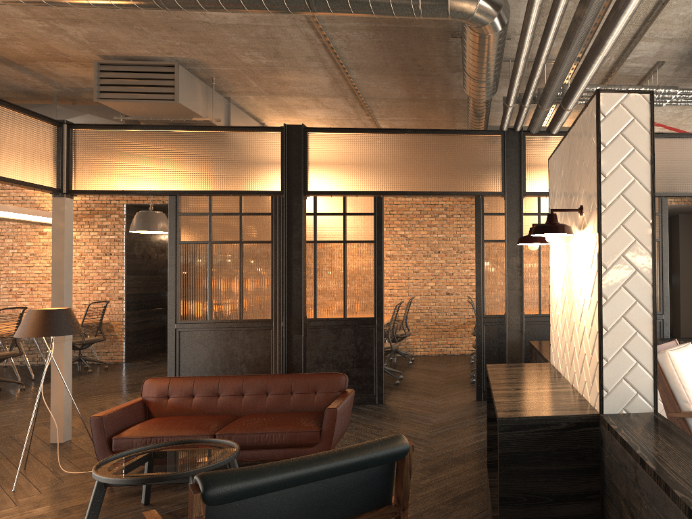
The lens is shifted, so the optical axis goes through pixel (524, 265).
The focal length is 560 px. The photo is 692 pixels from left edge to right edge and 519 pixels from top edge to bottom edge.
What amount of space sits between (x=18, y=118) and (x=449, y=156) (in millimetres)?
3345

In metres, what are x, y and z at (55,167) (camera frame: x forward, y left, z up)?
(4.77, 3.98, 0.82)

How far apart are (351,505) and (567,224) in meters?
1.64

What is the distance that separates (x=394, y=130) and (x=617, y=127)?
334 cm

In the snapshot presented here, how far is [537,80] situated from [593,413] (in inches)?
98.1

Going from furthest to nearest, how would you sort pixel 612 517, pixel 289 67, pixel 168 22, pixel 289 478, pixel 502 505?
pixel 289 67 > pixel 168 22 > pixel 502 505 > pixel 612 517 > pixel 289 478

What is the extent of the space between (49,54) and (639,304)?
489 centimetres

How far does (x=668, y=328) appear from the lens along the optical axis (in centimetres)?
643

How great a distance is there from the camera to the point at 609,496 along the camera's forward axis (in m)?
2.07

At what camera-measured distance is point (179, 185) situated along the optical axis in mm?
4948

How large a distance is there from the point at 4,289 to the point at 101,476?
8930mm

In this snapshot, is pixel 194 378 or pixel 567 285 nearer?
pixel 567 285

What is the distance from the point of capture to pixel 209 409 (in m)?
4.23

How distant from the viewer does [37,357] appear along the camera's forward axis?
30.2 feet

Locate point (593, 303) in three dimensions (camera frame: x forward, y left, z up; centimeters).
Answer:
(232, -29, -16)

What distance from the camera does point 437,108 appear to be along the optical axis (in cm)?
576

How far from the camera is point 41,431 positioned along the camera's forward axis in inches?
202

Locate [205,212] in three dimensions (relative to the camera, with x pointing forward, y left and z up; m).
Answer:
(5.96, 3.39, 0.56)

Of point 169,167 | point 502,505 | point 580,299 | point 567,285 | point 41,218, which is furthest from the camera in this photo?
point 41,218

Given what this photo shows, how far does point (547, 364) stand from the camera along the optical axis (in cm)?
346

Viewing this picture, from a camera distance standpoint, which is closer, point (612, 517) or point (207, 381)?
point (612, 517)

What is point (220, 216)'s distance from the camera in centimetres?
598

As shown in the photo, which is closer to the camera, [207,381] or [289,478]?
[289,478]
